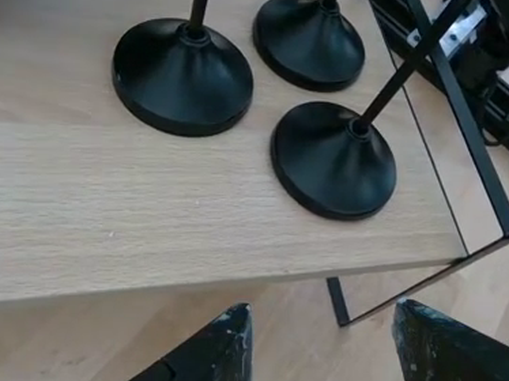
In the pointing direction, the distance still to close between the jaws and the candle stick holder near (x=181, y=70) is 0.12 m.
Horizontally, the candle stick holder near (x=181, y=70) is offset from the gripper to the left.
